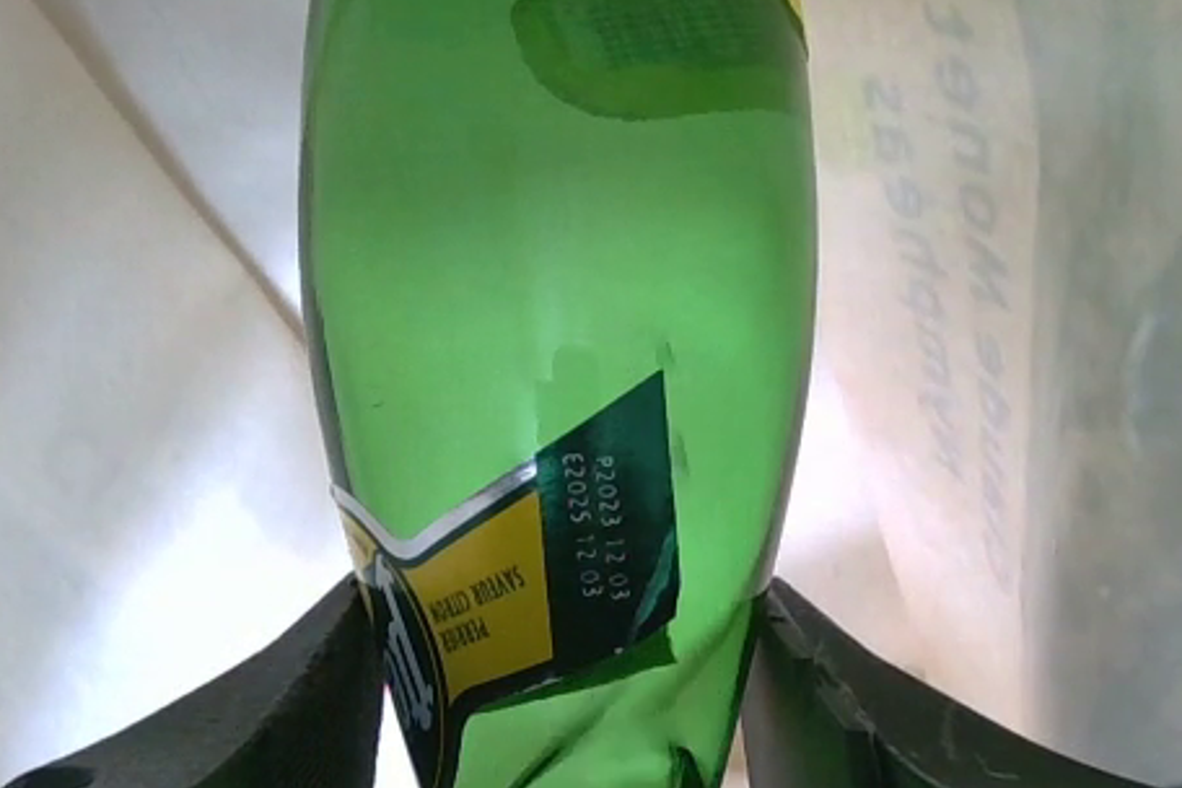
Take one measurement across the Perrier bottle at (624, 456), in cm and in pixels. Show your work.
Actual size ≈ 5.1 cm
Endpoints: (330, 456), (791, 456)
Size in pixels = 791 − 330 = 461 px
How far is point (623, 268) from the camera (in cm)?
10.0
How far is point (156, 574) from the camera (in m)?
0.220
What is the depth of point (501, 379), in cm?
10.2
